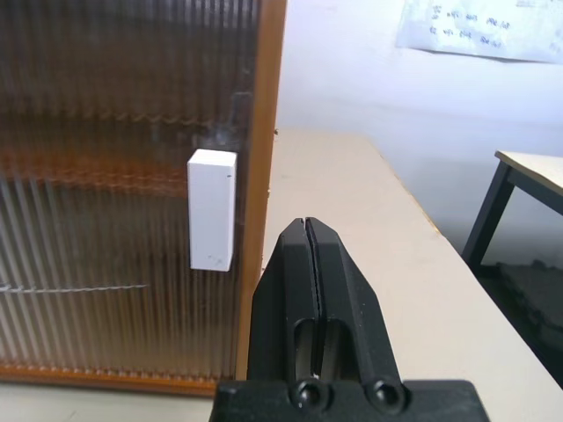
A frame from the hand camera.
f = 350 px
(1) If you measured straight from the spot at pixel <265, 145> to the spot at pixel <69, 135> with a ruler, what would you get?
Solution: Around 10 centimeters
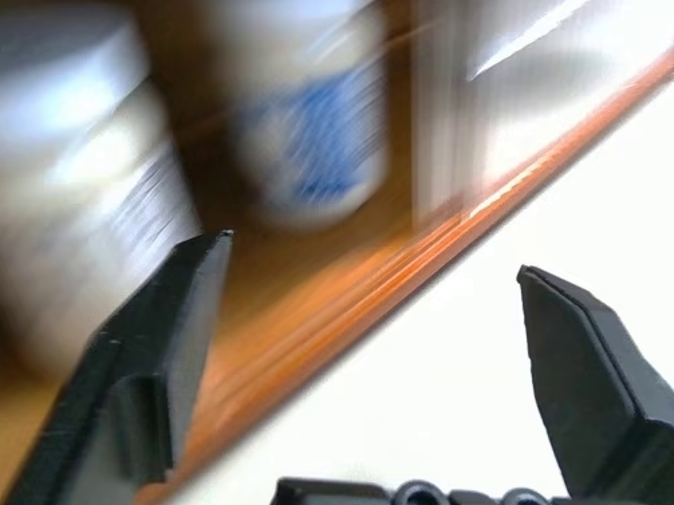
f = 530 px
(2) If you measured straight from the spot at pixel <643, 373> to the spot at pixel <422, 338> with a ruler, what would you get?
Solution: Around 13 centimeters
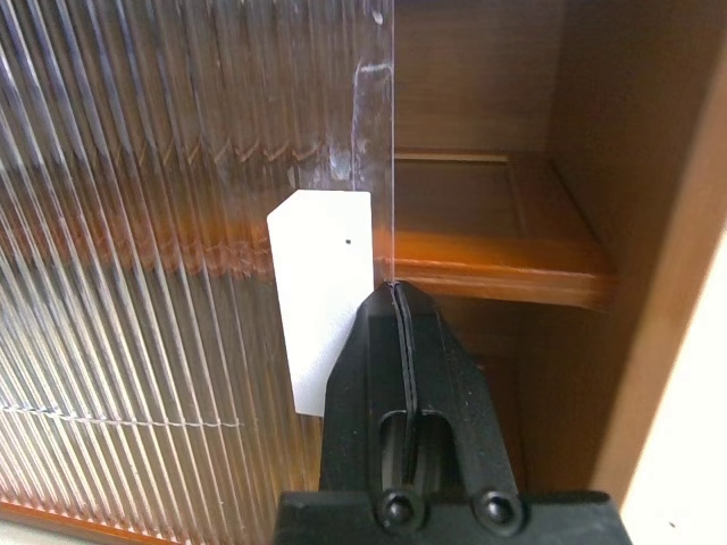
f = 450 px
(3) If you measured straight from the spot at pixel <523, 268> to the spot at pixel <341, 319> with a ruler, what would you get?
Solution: Around 6 centimeters
